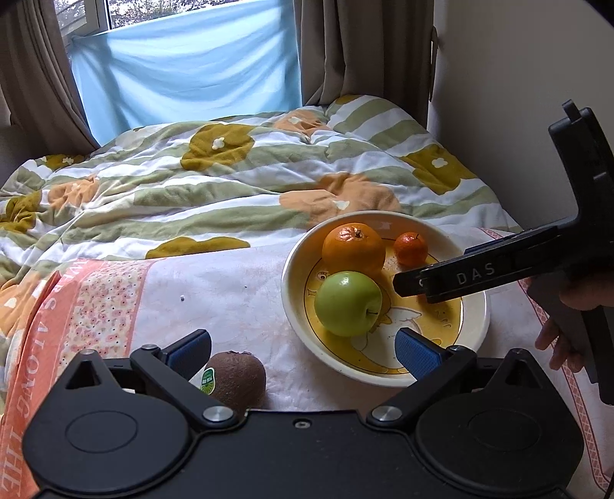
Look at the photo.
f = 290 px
- Looking through the camera, which side of the brown kiwi does the green apple sit on, left or right?
- Right.
- Pushing it away from the image centre, which direction does the bowl at (x=459, y=321) go: right or left?
- Right.
- Would the bowl at (x=459, y=321) get closer to the centre if the camera's view shifted left?
- No.
- Reading the image line by line, starting at the top like a page of text, which of the brown kiwi or the orange at (x=352, y=247) comes earlier?
- The orange.
- Is the brown kiwi the wrong answer to 'which is more to the left in this image, the brown kiwi or the orange at (x=352, y=247)?'
- No.
